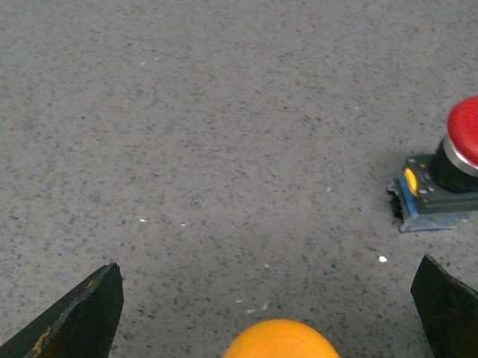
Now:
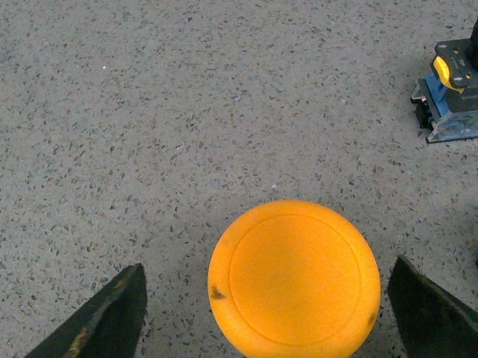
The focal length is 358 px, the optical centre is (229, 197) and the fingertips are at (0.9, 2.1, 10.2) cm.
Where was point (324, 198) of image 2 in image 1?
[310, 279]
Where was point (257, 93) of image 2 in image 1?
[255, 176]
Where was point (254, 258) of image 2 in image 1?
out of view
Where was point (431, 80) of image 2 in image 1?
[403, 183]
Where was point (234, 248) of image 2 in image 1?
out of view
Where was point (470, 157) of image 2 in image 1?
[435, 247]
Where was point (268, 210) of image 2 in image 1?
[266, 330]
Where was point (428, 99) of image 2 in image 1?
[400, 196]
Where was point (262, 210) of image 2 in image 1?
[261, 329]
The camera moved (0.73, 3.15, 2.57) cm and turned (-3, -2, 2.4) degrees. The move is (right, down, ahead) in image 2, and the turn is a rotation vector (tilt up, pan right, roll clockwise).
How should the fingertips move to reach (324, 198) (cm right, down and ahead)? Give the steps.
Same point in image 1: (310, 279)
Lens distortion: small
With the camera's turn undone = (310, 279) rotated by (3, 2, -2.4) degrees = (325, 256)
Shift in y = 256 - 198 = 58 px
Pixels from centre = 256 - 197 = 59 px
Depth = (focal length * move down - pixels from centre * move ahead) / shift = (358 * 3.15 - 59 * 2.57) / 58 = (1127.7 - 151.63) / 58 = 976.07 / 58 = 16.8 cm
Right of the camera = (x - centre x) * depth / focal length = (324 - 229) * 16.8 / 358 = 4.5 cm
Down from the camera = (y - centre y) * depth / focal length = (198 - 197) * 16.8 / 358 = 0.0 cm
From the fingertips = (right, down, depth) - fingertips = (4.5, 0.0, 16.8) - (0.9, 2.1, 10.2) = (3.6, -2.1, 6.6) cm
If I closed now, would that point be between the fingertips? no
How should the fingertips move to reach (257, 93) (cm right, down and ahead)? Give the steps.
Same point in image 1: (255, 176)
Lens distortion: small
With the camera's turn undone = (255, 176) rotated by (3, 2, -2.4) degrees = (266, 156)
Shift in y = 156 - 93 = 63 px
Pixels from centre = 156 - 197 = -41 px
Depth = (focal length * move down - pixels from centre * move ahead) / shift = (358 * 3.15 - (-41) * 2.57) / 63 = (1127.7 - (-105.37)) / 63 = 1233.07 / 63 = 19.6 cm
Right of the camera = (x - centre x) * depth / focal length = (257 - 229) * 19.6 / 358 = 1.5 cm
Down from the camera = (y - centre y) * depth / focal length = (93 - 197) * 19.6 / 358 = -5.7 cm
From the fingertips = (right, down, depth) - fingertips = (1.5, -5.7, 19.6) - (0.9, 2.1, 10.2) = (0.6, -7.8, 9.4) cm
If I closed now, would that point be between the fingertips? no
